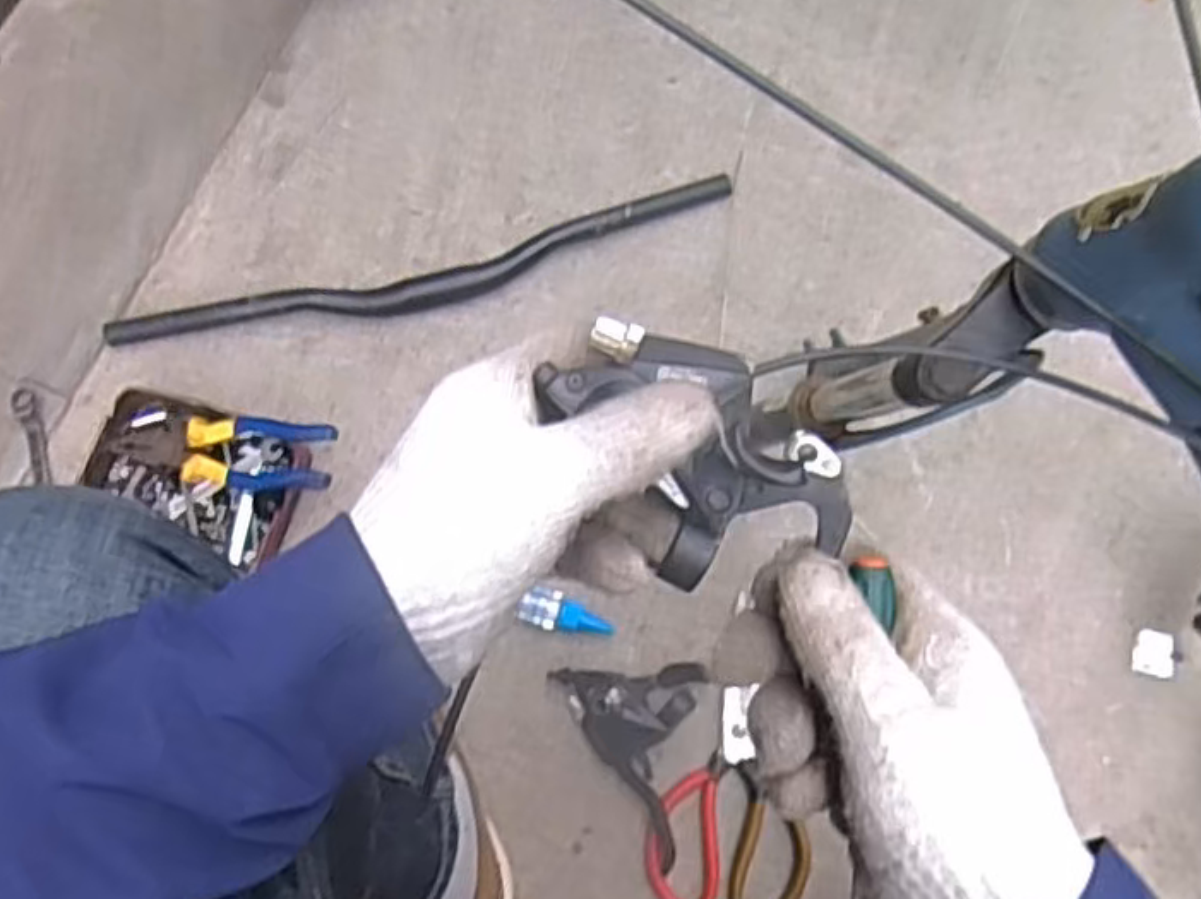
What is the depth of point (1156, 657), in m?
0.849
